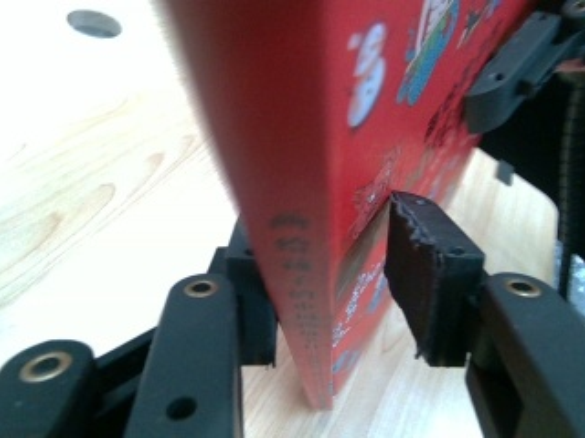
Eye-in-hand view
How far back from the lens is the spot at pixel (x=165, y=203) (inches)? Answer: 11.3 in
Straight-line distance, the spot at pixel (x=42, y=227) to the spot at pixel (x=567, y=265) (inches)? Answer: 17.1 in
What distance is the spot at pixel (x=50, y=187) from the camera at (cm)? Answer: 26.3 cm
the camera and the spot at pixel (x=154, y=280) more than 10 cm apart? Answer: yes
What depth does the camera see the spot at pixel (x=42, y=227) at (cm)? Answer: 24.4 cm
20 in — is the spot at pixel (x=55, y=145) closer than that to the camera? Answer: yes
